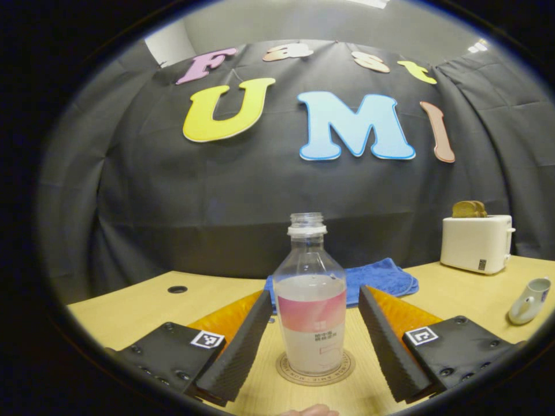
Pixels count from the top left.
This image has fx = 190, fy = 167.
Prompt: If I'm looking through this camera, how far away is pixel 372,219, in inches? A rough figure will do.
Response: 18 inches

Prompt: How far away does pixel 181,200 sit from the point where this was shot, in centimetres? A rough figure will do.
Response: 55 centimetres

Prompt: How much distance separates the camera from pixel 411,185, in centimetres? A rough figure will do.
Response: 46 centimetres

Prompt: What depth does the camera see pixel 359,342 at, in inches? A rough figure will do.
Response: 7 inches

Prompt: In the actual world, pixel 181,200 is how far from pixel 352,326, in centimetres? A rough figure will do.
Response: 59 centimetres

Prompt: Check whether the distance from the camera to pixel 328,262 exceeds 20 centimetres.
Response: no

